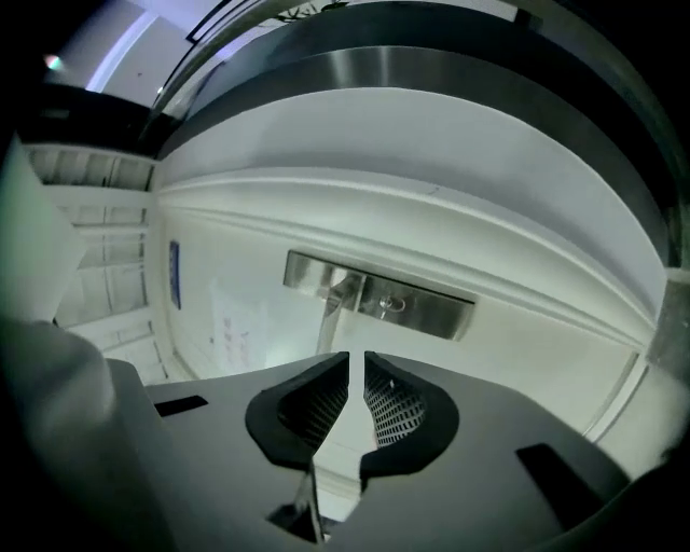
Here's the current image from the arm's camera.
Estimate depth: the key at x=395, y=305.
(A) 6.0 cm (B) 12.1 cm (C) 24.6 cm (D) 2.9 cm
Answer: C
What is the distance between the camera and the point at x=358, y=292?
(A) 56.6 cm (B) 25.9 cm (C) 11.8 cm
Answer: B
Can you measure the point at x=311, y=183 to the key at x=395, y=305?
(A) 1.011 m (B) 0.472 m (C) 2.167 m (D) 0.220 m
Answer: D
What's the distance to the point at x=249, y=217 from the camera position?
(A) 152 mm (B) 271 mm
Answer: B
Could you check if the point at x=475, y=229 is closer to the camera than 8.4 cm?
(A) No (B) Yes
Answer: A
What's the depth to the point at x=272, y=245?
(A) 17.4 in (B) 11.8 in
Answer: B
